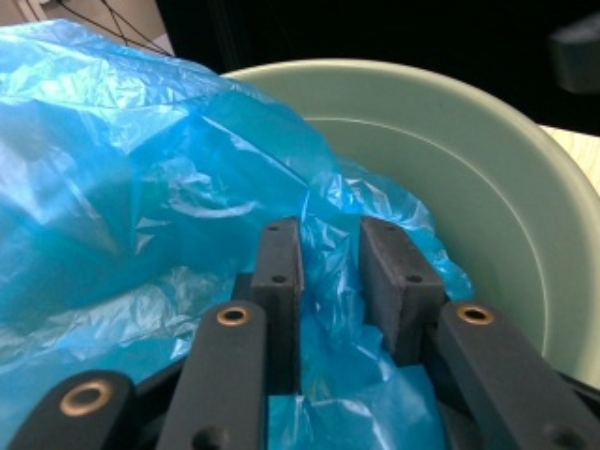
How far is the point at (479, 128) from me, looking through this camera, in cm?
About 17.8 centimeters

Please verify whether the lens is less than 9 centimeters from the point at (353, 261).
No

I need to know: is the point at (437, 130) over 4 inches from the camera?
Yes

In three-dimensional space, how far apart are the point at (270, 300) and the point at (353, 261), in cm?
About 4.7 centimeters

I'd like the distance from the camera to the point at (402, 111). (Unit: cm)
About 20.7 centimeters

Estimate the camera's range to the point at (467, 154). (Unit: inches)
About 7.3 inches

